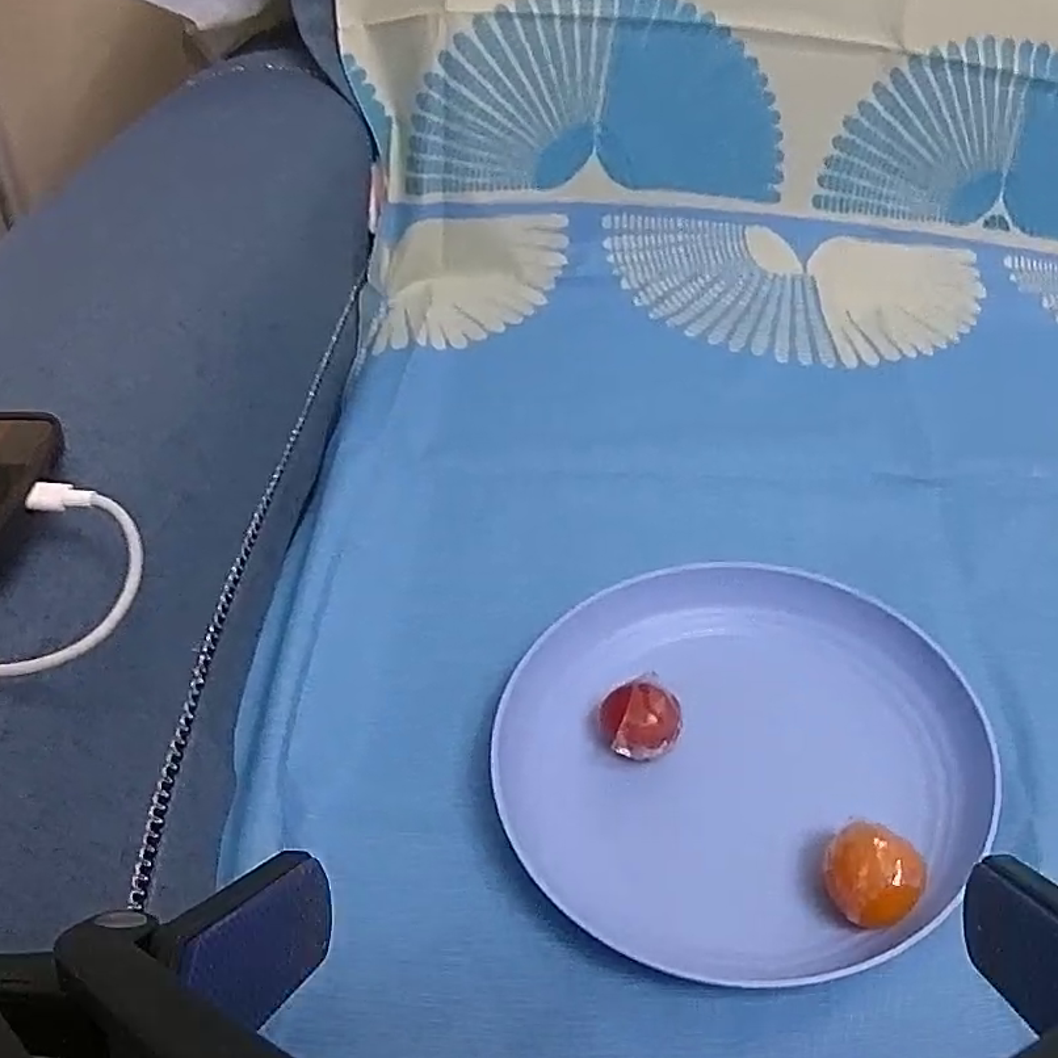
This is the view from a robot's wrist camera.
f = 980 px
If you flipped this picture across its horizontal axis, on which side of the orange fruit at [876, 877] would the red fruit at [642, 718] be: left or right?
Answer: left
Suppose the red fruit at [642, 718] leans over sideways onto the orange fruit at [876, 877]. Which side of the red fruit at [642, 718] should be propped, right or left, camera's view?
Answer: right
